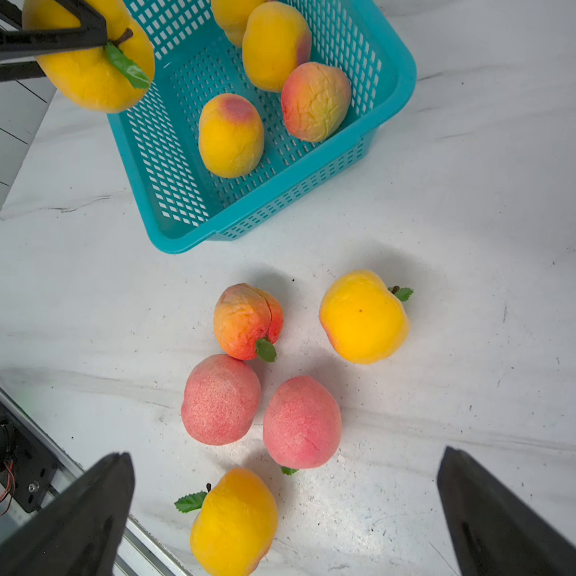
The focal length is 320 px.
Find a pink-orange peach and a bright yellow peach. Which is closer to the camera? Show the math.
Pink-orange peach: at (222, 385), depth ≈ 29.5 cm
Bright yellow peach: at (229, 121), depth ≈ 33.2 cm
Compare the depths: 29.5 < 33.2
Answer: pink-orange peach
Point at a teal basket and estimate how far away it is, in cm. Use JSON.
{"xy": [194, 205], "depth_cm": 37.6}
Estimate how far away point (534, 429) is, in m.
0.275
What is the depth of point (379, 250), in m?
0.338
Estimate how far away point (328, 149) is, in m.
0.261
